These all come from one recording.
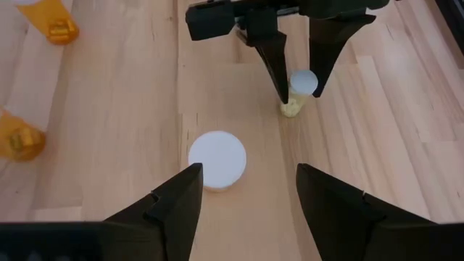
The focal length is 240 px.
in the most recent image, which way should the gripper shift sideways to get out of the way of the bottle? left
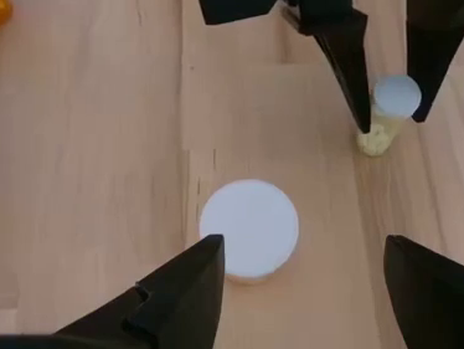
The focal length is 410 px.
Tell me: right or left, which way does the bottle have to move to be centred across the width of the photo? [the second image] left
